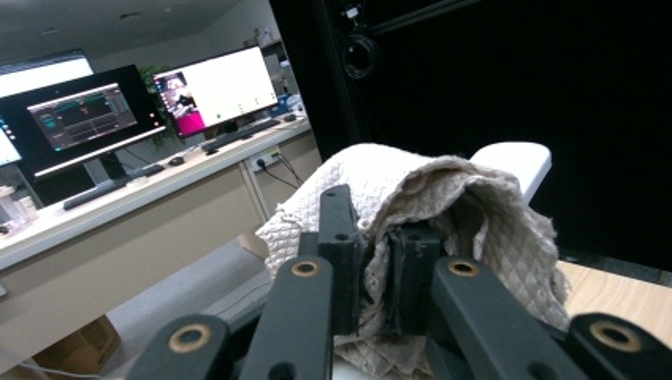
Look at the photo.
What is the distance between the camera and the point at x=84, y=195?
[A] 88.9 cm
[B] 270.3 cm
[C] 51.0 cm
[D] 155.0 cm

D

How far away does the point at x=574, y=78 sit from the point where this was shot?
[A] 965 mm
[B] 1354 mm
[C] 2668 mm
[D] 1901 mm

A

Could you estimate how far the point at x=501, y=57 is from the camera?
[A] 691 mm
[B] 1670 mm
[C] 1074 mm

C

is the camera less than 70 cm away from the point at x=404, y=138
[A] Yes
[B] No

B

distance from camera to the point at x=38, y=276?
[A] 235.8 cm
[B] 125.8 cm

B

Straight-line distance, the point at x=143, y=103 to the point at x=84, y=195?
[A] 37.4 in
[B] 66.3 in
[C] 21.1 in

C

